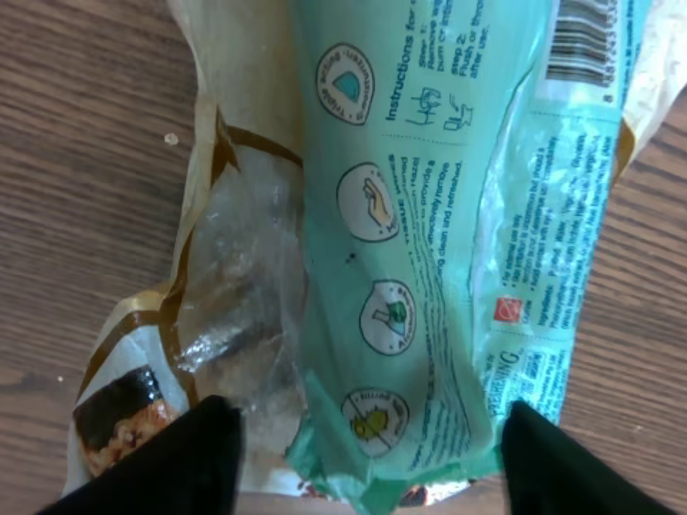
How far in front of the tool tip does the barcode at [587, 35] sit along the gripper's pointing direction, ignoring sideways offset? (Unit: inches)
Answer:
0.9 inches.
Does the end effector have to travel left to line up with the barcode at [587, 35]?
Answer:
No.
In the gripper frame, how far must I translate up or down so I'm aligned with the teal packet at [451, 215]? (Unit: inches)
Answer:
Up 1.6 inches.
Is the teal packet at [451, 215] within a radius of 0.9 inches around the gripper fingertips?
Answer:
No.
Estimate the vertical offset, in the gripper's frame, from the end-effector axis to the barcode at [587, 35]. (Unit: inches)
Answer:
Up 2.8 inches.
